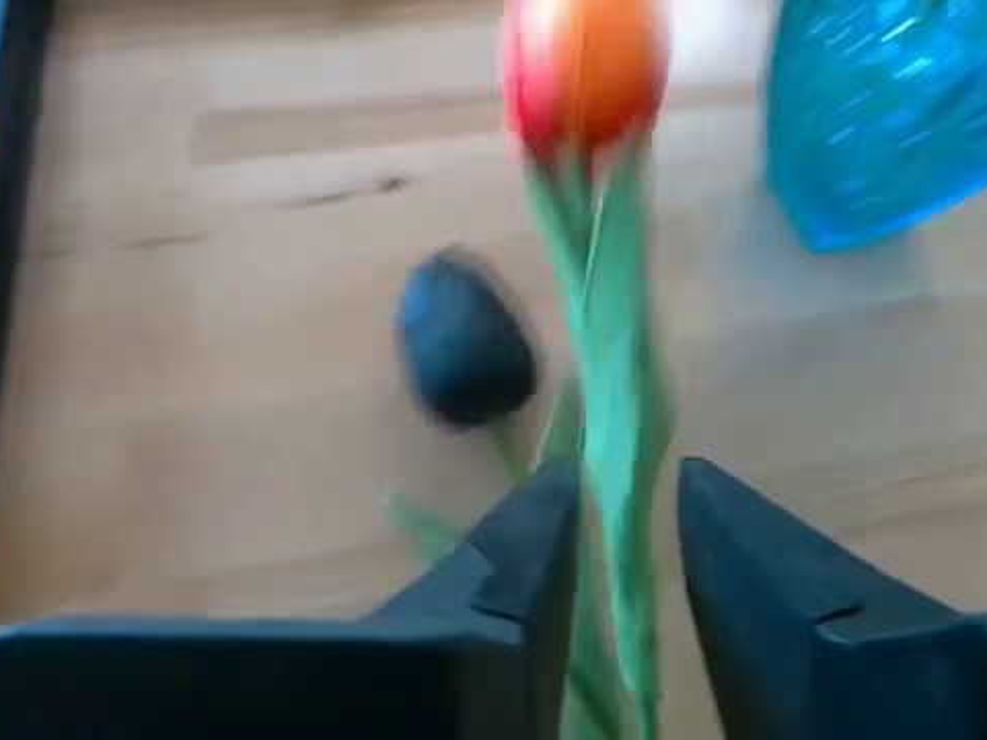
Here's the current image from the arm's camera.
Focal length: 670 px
- offset from gripper axis to the dark tulip located at 467,352: 3.8 cm left; 0.2 cm up
